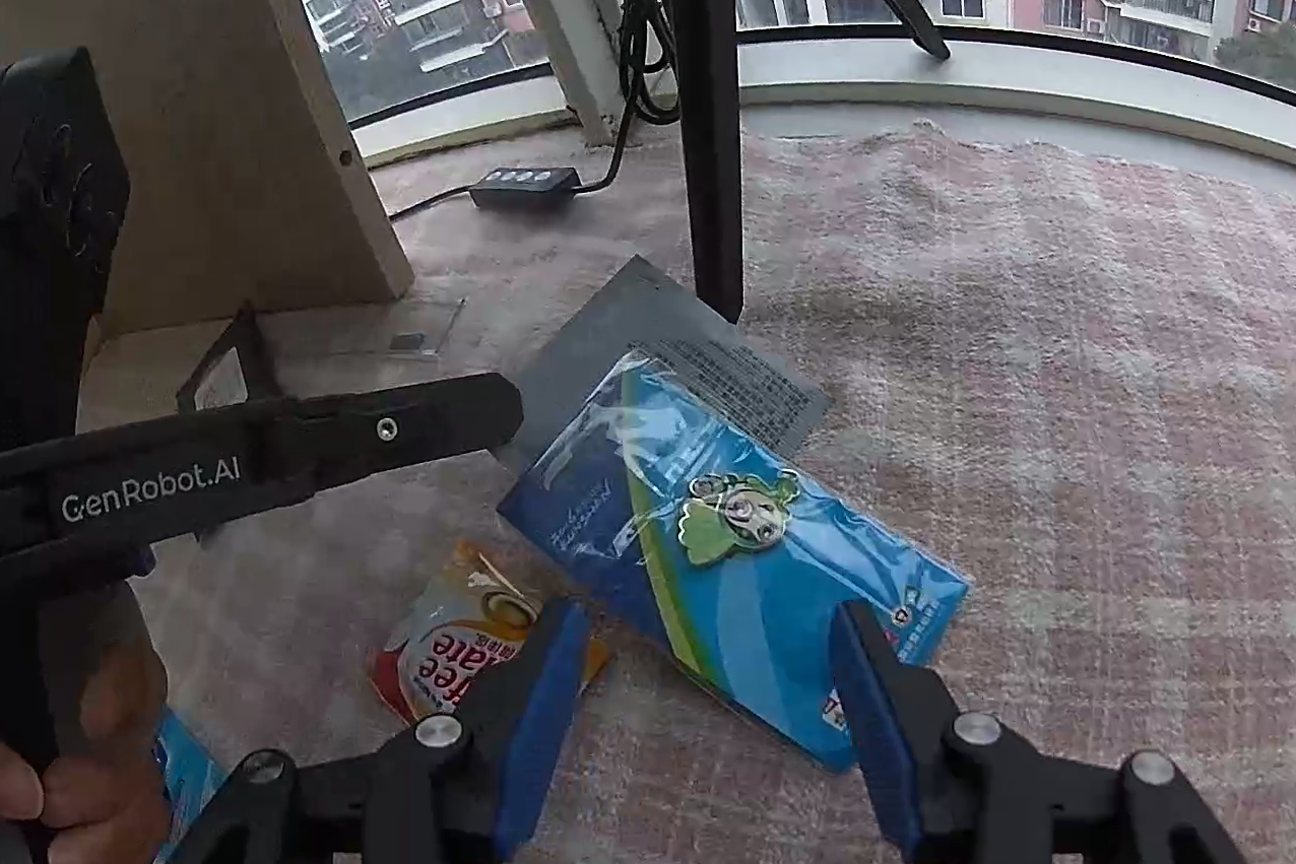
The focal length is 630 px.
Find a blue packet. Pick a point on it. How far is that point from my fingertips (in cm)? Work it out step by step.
Where the fingertips would meet: at (711, 621), depth ~ 12.9 cm
Blue packet: at (684, 525), depth ~ 14.7 cm
Ahead = object depth - fingertip depth = 14.7 - 12.9 = 1.8 cm
Right of the fingertips ~ -0.6 cm
Down from the fingertips ~ -1.8 cm
Straight-line distance = sqrt(ahead**2 + right**2 + down**2) = sqrt(1.8**2 + (-0.6)**2 + (-1.8)**2) = 2.6 cm
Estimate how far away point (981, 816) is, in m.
0.06
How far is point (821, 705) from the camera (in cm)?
13.1
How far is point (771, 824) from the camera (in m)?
0.12
